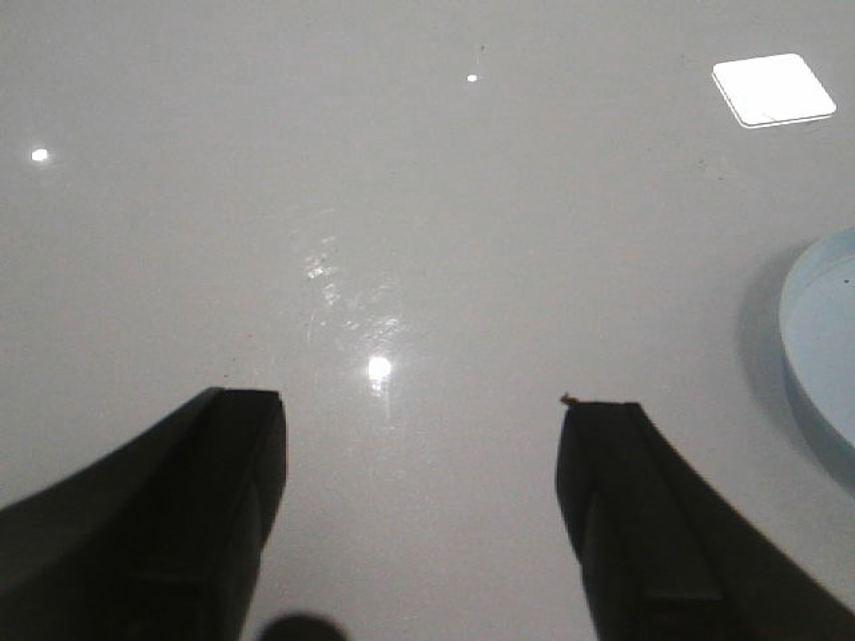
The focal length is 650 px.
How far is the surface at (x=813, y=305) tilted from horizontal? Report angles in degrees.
1
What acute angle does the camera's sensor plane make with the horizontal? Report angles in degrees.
34
